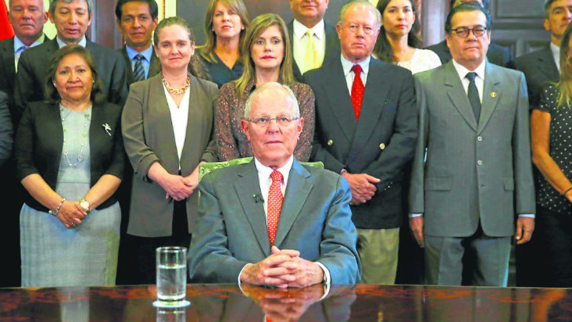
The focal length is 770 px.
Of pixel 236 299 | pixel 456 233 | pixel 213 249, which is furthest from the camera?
pixel 456 233

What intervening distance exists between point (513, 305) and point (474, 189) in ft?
6.44

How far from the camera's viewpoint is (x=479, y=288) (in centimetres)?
224

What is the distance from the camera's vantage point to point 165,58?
4117 millimetres

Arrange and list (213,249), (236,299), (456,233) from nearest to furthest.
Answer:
(236,299), (213,249), (456,233)

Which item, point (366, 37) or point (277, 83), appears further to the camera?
point (366, 37)

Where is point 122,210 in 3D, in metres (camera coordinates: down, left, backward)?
(0.28, 0.93, -4.35)

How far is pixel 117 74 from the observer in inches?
176

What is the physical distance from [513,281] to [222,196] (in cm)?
289

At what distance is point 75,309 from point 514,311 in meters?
1.12

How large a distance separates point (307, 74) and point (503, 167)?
1135 millimetres

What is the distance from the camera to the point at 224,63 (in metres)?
4.51

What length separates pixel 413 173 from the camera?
4.01m

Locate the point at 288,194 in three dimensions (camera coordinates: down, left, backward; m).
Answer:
(0.12, -0.01, -2.85)

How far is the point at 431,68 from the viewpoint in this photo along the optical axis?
14.6ft

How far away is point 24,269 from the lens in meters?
4.04

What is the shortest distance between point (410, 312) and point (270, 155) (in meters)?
1.12

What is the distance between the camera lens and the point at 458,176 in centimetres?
394

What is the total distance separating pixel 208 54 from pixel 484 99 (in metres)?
1.61

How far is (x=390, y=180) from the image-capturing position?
392cm

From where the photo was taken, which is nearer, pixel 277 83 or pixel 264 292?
pixel 264 292

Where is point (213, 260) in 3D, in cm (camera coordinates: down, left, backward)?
(35, 25, -267)

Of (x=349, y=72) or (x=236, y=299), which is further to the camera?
(x=349, y=72)
